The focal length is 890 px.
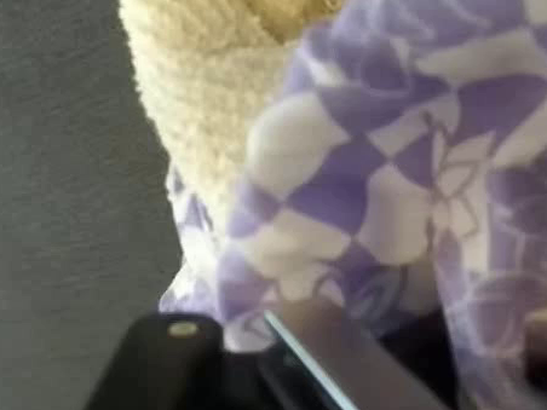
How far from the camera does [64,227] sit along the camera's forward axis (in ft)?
7.363

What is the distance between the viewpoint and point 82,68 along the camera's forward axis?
6.492 ft

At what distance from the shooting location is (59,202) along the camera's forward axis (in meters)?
2.214

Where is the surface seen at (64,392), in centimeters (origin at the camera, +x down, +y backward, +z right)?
(52.5, -256.0, -57.9)

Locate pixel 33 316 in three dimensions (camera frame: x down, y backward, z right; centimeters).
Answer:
(30.1, -248.3, -64.7)

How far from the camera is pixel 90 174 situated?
2.112 metres

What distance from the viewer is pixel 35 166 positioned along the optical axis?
86.76 inches

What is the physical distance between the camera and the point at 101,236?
2187 millimetres

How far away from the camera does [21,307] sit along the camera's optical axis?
2.494m

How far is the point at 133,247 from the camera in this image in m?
2.147

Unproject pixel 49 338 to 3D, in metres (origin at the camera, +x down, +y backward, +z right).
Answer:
(0.362, -2.489, -0.606)

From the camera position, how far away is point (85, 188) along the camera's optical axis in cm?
214.4
